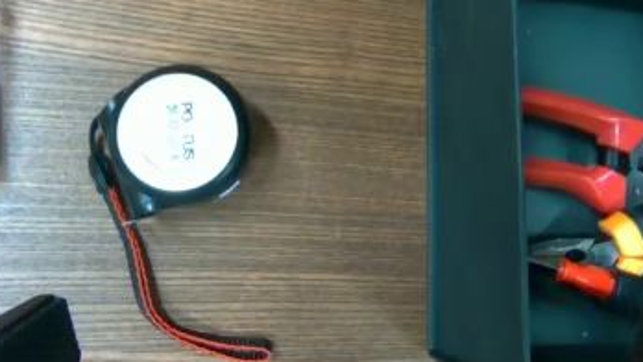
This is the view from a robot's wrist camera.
Is the tape measure located at <167, 137> beyond where the jaws end up after a 8 in advance along their pointing direction?
no
How much farther forward along the gripper's axis is the red pliers located at <636, 176> than the fingertips?
about 7.1 in
Does the red pliers located at <636, 176> lie left or right of the jaws?
right
How much lateral travel brings the tool tip in line with the tape measure located at <167, 137>?
2.8 in left
